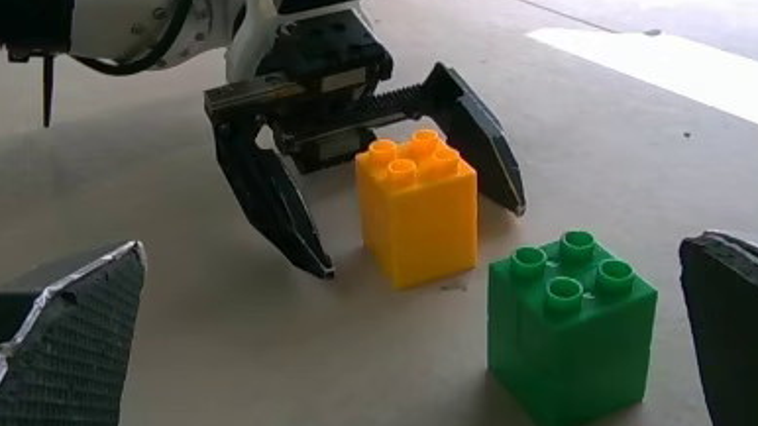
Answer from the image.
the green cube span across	5 cm
